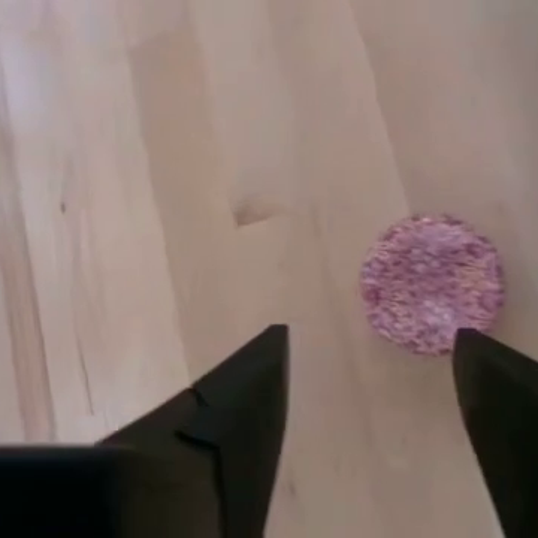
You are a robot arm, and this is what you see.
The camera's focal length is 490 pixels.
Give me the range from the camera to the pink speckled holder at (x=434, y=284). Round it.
around 8in
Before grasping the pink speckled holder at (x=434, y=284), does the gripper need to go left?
nope
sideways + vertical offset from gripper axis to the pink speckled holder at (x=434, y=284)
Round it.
1in to the right and 1in down
